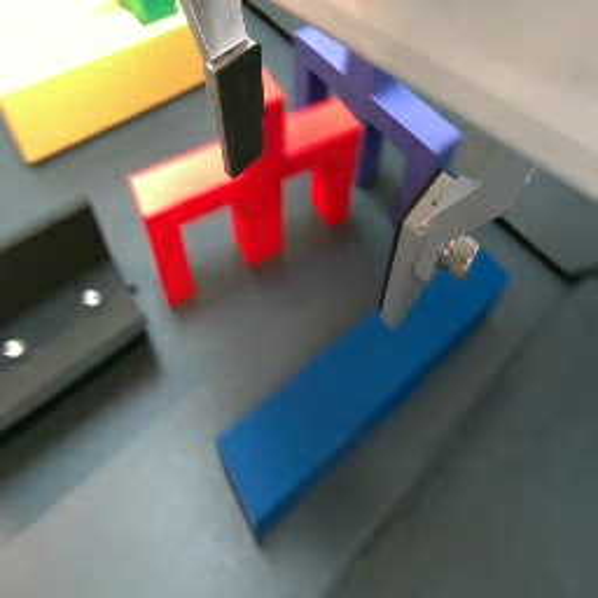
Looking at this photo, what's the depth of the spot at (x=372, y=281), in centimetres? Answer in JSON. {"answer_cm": 28.0}
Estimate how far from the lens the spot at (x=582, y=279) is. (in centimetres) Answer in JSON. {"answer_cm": 27.8}
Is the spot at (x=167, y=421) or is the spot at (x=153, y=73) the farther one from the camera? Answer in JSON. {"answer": "spot at (x=153, y=73)"}
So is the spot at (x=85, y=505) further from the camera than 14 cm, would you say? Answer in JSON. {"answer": true}
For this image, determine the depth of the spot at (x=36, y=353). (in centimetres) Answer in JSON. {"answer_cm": 23.6}
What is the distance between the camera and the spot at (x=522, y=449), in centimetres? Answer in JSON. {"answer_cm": 18.8}
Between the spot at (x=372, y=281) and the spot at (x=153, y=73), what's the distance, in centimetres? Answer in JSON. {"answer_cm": 26.3}
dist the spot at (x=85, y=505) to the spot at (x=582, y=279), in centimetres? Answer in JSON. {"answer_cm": 36.2}
